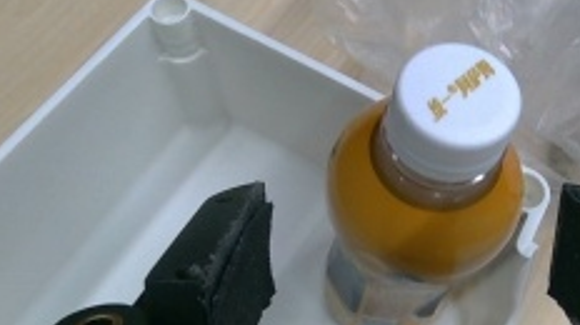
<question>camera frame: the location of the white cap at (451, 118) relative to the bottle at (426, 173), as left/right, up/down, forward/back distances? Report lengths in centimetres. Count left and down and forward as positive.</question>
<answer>[-0.4, -1.2, -1.0]</answer>
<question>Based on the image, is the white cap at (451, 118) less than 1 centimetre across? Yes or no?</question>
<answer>No</answer>
